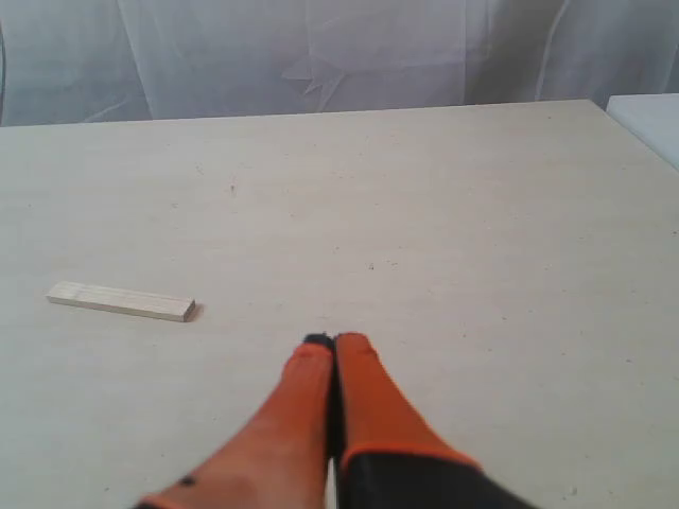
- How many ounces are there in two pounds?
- 32 ounces
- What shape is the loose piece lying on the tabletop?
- It is a long, thin rectangular bar.
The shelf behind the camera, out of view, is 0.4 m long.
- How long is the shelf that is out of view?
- 0.4 m
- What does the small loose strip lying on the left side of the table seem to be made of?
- It seems to be made of wood.
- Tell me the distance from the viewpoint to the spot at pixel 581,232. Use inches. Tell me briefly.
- The depth of the spot at pixel 581,232 is 17 inches.
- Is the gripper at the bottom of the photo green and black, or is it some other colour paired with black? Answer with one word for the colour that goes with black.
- Orange
